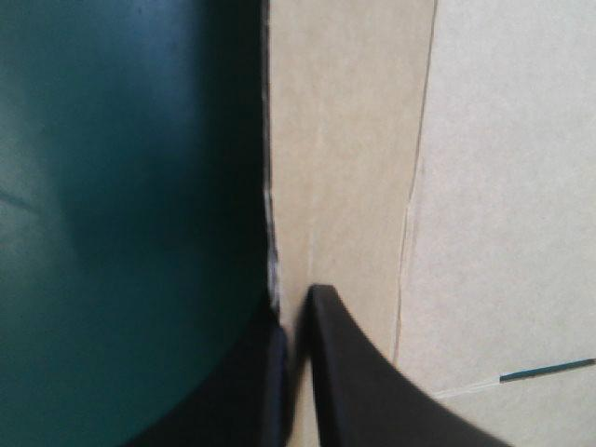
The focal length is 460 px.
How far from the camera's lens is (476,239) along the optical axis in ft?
0.629

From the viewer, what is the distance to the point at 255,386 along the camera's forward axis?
0.074 metres

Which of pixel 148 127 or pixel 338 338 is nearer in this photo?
pixel 338 338

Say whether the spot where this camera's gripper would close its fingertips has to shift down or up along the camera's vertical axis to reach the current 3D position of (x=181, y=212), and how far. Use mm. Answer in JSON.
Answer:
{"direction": "up", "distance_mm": 27}

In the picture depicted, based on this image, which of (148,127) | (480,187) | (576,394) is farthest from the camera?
(576,394)

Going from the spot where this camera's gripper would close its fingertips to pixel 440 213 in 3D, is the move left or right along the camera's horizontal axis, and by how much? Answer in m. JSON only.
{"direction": "right", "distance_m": 0.056}

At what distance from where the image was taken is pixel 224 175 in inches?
6.13

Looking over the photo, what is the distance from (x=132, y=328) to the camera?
0.536 ft

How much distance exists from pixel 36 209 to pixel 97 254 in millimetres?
23

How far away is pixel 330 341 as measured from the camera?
8.8 cm

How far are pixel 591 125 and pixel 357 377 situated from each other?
0.552 feet

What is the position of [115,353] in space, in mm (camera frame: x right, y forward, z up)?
(-63, 164, -54)

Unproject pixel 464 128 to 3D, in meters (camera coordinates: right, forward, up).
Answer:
(0.064, 0.173, 0.027)

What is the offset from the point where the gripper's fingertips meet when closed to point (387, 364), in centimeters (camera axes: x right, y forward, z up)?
(1.5, -3.9, 0.3)

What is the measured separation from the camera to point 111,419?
172 mm

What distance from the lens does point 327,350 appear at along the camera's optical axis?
0.085m

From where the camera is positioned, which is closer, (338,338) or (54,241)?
(338,338)

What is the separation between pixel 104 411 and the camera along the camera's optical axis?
0.559 ft

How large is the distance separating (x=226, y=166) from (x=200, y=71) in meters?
0.031

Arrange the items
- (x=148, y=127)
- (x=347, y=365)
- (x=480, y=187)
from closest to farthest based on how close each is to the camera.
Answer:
(x=347, y=365) → (x=148, y=127) → (x=480, y=187)

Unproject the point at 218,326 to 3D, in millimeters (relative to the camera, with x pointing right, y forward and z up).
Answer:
(-28, 172, -47)

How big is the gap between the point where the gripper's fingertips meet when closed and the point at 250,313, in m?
0.059

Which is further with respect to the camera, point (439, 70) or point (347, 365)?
point (439, 70)

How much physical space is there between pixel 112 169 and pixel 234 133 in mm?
40

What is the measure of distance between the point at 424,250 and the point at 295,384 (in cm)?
9.4

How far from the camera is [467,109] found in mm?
171

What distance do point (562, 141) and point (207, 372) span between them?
16.8cm
